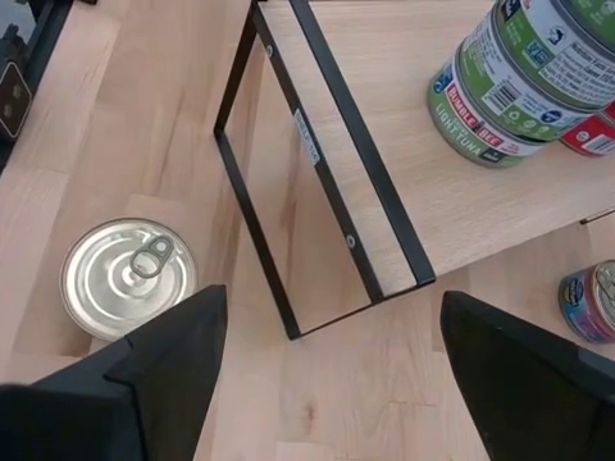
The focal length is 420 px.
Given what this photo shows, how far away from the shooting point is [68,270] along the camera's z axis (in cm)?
25.3

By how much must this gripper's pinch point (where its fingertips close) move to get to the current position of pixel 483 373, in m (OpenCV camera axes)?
(0.028, 0.011, -0.022)

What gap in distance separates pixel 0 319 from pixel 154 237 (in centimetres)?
11.5

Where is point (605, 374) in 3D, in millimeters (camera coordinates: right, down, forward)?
(47, 23, 65)

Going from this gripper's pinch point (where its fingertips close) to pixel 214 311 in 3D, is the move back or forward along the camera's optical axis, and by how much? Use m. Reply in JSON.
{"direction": "back", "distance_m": 0.018}

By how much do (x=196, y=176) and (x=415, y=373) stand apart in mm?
256

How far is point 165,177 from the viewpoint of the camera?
1.146ft

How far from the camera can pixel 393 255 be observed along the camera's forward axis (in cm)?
19.9

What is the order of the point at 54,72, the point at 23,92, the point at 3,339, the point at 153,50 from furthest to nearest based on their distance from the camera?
the point at 153,50, the point at 54,72, the point at 23,92, the point at 3,339

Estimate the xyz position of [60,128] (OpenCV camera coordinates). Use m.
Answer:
(-0.201, -0.083, 0.334)

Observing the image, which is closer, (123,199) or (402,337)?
(123,199)

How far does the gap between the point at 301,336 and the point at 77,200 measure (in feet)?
0.672

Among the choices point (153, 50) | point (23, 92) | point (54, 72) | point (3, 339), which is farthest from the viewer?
point (153, 50)

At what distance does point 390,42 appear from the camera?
285mm

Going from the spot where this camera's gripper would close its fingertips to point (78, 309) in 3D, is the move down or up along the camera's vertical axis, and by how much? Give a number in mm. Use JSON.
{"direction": "down", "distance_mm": 28}

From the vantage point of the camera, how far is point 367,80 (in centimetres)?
26.3

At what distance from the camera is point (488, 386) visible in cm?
8.5

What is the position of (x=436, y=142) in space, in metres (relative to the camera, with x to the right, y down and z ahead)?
(0.081, -0.055, 0.263)

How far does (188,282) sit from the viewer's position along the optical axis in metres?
0.286

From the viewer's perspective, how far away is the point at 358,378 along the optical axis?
342 mm

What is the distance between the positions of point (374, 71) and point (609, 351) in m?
0.405

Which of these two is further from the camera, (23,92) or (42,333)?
(23,92)

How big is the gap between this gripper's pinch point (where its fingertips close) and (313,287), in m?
0.251

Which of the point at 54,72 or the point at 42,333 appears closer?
the point at 42,333

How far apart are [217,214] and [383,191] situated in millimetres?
197

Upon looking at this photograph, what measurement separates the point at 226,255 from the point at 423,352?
0.637 feet

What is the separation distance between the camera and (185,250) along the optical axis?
0.954ft
